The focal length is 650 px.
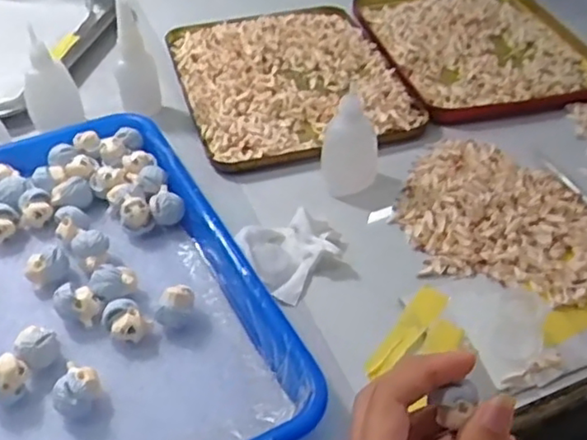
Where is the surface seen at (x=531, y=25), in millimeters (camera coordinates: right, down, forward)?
(255, -209, 686)

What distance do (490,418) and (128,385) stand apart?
0.689 feet

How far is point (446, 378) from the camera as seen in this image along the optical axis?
0.28 m

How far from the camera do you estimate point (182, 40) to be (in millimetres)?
668

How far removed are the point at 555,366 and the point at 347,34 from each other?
41.1cm

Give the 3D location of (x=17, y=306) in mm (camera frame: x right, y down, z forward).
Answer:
(-179, 56, 425)

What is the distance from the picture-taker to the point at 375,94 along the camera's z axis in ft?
1.90

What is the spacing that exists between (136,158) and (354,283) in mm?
195

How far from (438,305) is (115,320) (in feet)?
0.68

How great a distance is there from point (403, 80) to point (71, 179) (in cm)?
30.4

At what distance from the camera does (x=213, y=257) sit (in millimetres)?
441

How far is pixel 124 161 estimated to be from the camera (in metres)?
0.50

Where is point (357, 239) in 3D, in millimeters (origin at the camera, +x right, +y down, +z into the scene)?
(47, 14, 475)

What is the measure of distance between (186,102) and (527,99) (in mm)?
311

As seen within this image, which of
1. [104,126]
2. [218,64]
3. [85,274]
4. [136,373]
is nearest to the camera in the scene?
[136,373]

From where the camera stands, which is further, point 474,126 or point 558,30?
point 558,30

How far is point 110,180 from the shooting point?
19.05 inches

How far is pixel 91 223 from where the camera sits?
1.538ft

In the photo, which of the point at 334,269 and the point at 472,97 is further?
the point at 472,97

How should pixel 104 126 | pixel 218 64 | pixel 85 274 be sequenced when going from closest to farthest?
1. pixel 85 274
2. pixel 104 126
3. pixel 218 64

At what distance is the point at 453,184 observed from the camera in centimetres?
49.6

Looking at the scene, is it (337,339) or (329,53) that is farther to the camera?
(329,53)

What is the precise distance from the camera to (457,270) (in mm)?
448
